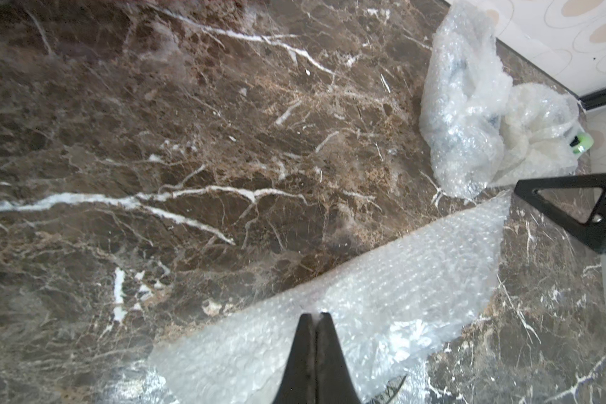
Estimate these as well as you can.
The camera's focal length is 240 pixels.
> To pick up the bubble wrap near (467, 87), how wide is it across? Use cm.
10.8 centimetres.
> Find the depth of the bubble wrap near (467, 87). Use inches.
11.2 inches.
